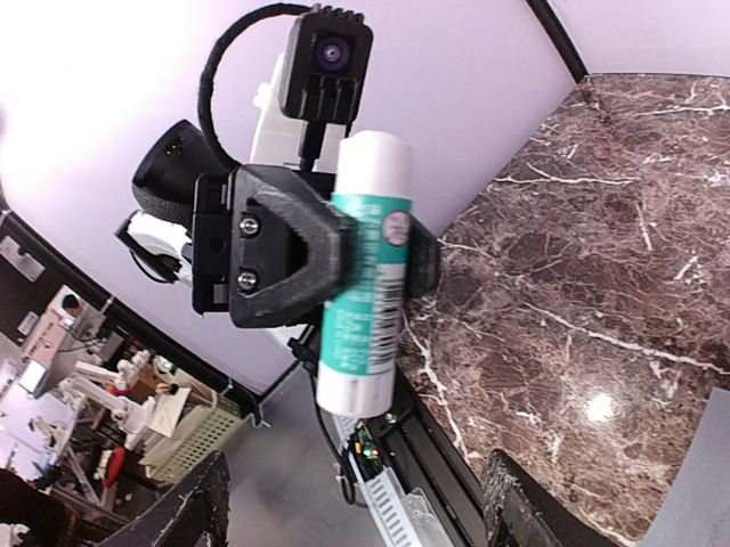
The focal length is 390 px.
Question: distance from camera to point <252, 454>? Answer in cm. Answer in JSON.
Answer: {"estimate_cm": 65.6}

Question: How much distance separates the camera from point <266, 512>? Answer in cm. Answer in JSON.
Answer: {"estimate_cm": 52.5}

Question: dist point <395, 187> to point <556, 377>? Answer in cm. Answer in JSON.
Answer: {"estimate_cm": 35.7}

